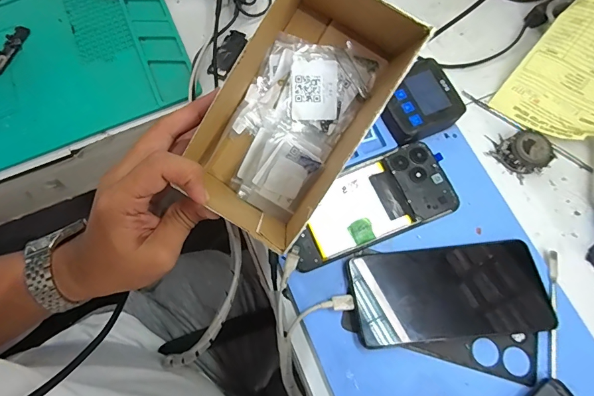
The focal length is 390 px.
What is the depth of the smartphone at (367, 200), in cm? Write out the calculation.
Opposite edges: (296, 242), (449, 179)
Actual span across the line of sight ≈ 15.5 cm
Apparent span = √((449 - 296)² + (242 - 179)²) = 165 px
Distance = focal length × actual span / apparent span = 390 × 15.5 / 165 = 36.6 cm
